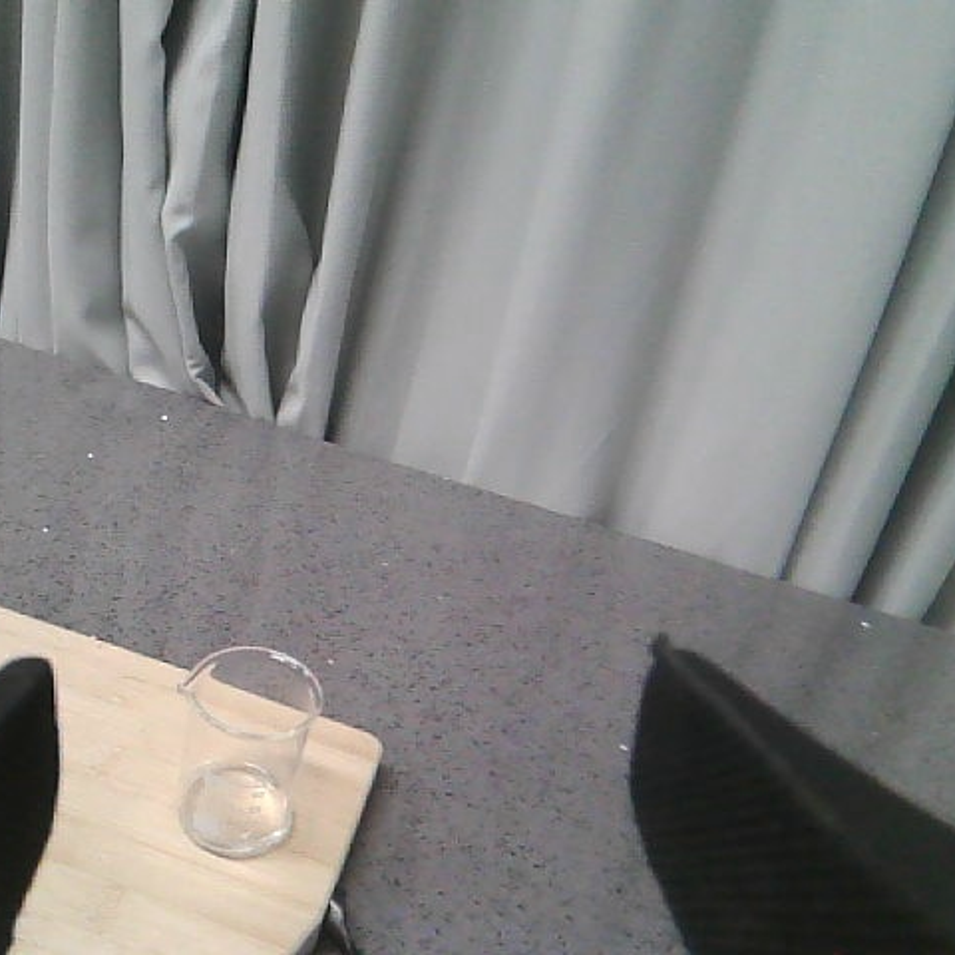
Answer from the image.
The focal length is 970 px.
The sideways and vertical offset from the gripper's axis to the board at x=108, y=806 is 9.4 centimeters to the left and 18.2 centimeters down.
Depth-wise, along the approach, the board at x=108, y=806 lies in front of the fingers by 20.3 centimeters.
